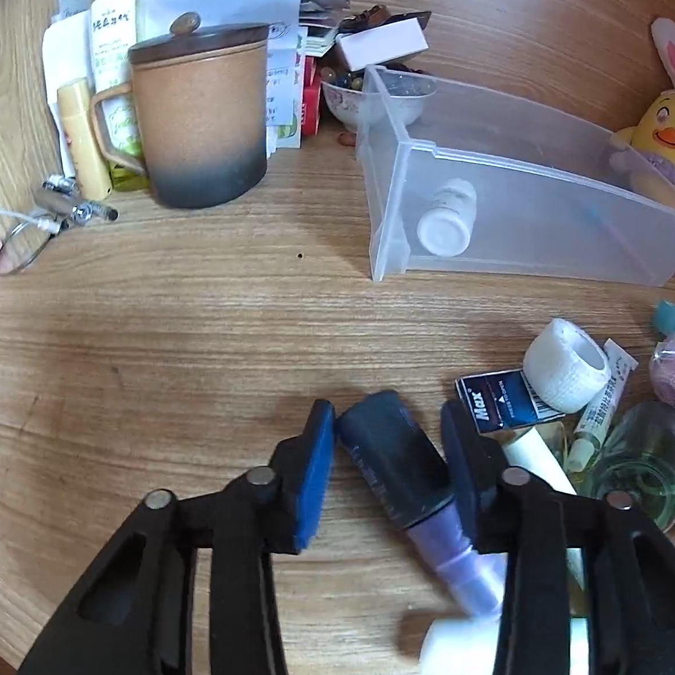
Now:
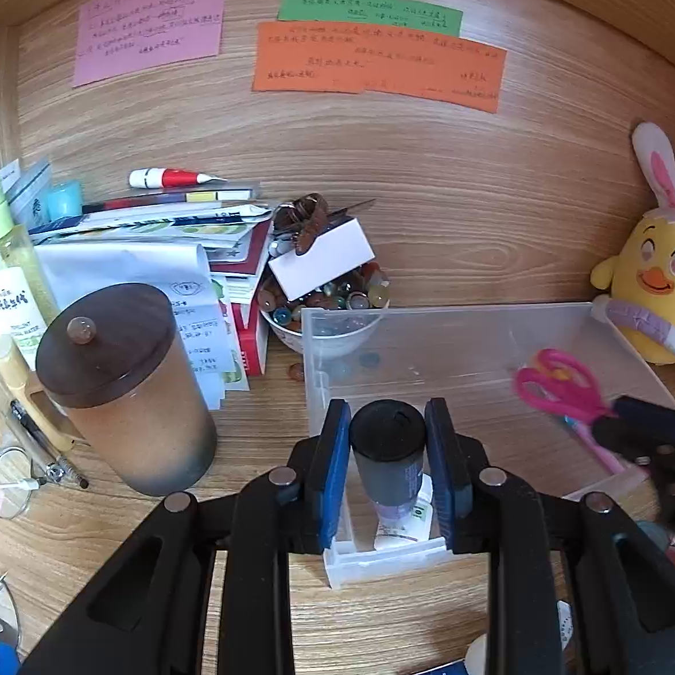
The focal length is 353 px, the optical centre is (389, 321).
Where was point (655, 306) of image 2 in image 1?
[669, 155]
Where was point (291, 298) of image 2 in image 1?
[352, 70]
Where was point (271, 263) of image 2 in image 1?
[340, 41]
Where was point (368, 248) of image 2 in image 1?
[424, 42]
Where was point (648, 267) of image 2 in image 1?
[663, 127]
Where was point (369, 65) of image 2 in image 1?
out of view
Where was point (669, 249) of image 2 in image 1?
out of view
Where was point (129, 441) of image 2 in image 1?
[200, 110]
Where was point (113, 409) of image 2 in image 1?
[204, 65]
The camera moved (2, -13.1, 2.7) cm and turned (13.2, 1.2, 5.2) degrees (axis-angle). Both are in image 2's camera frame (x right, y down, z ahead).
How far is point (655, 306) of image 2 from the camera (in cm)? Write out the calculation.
Same point in image 1: (669, 155)
Lens distortion: too large to triangulate
Depth by eye ~ 29.2 cm
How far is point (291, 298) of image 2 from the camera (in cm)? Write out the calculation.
Same point in image 1: (352, 70)
Lens distortion: too large to triangulate
Depth by eye ~ 25.3 cm
